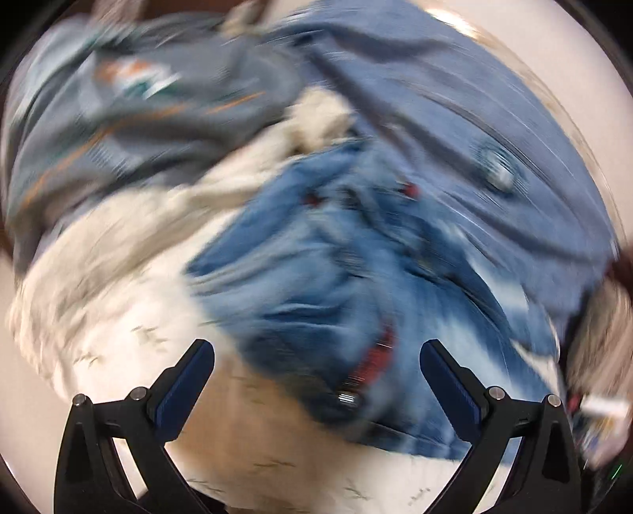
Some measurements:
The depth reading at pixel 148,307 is 13.5 centimetres.
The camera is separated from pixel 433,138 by 35.6 centimetres.
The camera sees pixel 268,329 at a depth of 14.5 centimetres.
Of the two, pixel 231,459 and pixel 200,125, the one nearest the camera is pixel 231,459.
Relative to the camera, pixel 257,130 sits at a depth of 24.0 centimetres.
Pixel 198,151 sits 18.4 centimetres from the camera.
